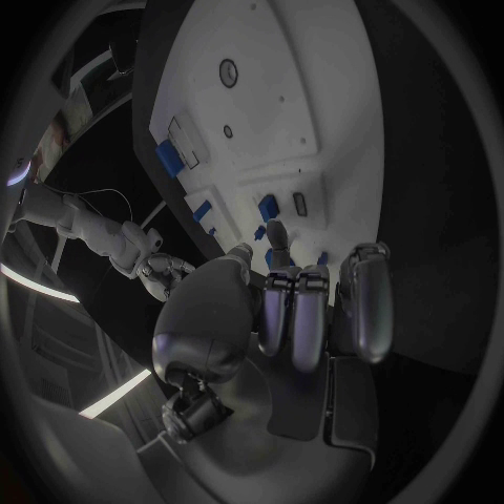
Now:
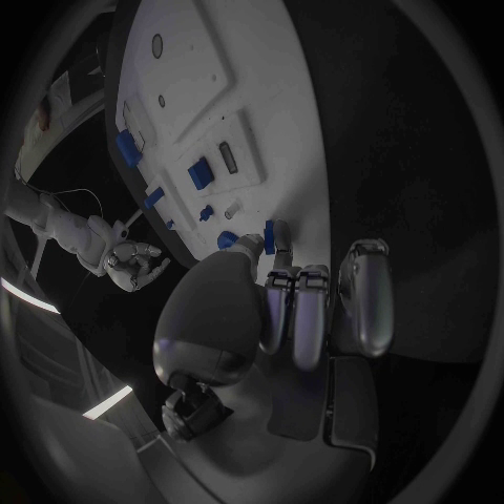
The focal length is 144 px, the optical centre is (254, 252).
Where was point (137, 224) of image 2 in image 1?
[160, 217]
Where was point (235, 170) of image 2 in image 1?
[304, 215]
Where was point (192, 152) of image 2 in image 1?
[259, 187]
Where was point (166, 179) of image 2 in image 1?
[216, 195]
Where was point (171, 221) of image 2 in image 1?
[213, 229]
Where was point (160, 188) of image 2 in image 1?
[207, 202]
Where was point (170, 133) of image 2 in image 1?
[234, 163]
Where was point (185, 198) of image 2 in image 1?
[234, 215]
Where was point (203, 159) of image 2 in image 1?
[271, 196]
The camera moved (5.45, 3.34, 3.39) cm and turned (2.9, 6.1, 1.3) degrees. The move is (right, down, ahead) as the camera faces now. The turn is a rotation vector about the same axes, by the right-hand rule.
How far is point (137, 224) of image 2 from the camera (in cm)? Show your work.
In image 1: (160, 217)
Lens distortion: too large to triangulate
Depth ~ 123.3 cm
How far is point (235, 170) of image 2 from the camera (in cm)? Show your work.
In image 1: (304, 215)
Lens distortion: too large to triangulate
Depth ~ 12.1 cm
